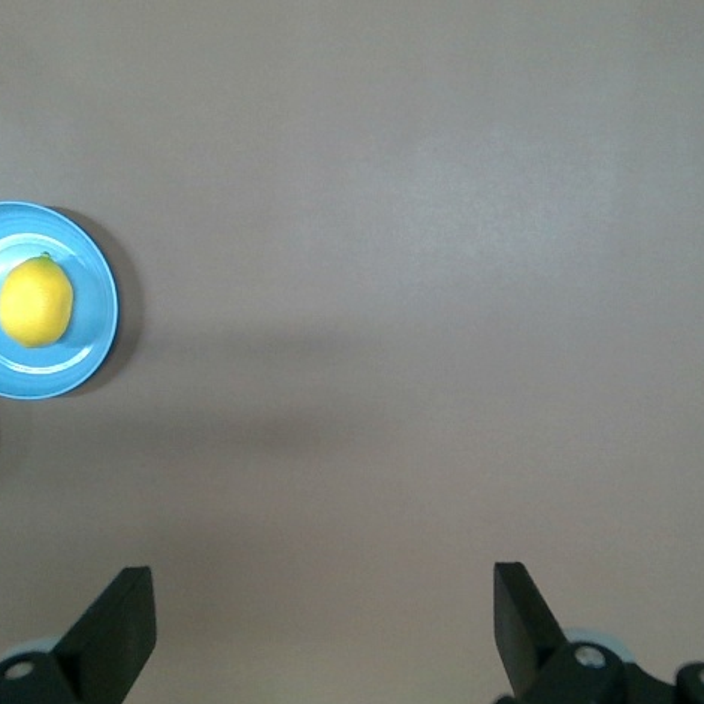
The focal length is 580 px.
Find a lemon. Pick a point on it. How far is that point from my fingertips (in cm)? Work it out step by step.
Where the fingertips would meet: at (325, 571), depth ≈ 16.4 cm
Lemon: at (36, 295), depth ≈ 53.5 cm
Ahead = object depth - fingertip depth = 53.5 - 16.4 = 37.1 cm
Right of the fingertips ≈ -29.4 cm
Down from the fingertips ≈ -12.1 cm
Straight-line distance = √(ahead² + right² + down²) = √(37.1² + (-29.4)² + (-12.1)²) = 48.9 cm
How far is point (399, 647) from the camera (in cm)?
64.9
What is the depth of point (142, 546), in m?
0.637
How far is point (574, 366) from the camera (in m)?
0.593
